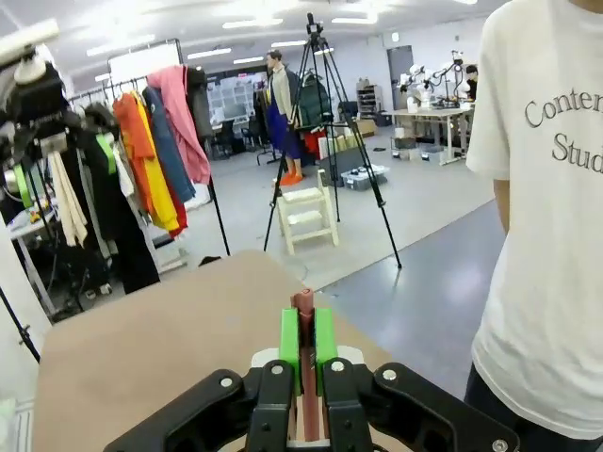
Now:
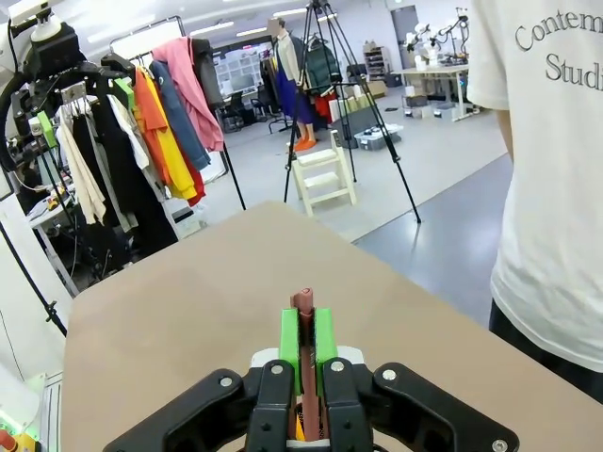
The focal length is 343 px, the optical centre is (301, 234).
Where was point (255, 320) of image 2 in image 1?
hidden
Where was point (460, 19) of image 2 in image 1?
[455, 62]
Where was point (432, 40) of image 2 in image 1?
[426, 82]
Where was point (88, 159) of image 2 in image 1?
[73, 182]
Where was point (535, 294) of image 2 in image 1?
[517, 366]
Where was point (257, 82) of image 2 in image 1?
[249, 111]
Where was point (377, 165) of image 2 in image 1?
[361, 205]
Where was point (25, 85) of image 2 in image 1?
[7, 123]
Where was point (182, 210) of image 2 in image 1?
[163, 236]
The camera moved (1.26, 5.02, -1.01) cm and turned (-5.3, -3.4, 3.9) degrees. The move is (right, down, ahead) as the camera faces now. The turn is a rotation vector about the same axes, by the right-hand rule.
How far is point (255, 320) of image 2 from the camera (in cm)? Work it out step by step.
In image 1: hidden, so can't triangulate
Depth by eye ≈ 52.3 cm
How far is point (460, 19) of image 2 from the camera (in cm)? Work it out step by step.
In image 1: (455, 62)
Lens distortion: too large to triangulate
Depth by eye ≈ 410.7 cm
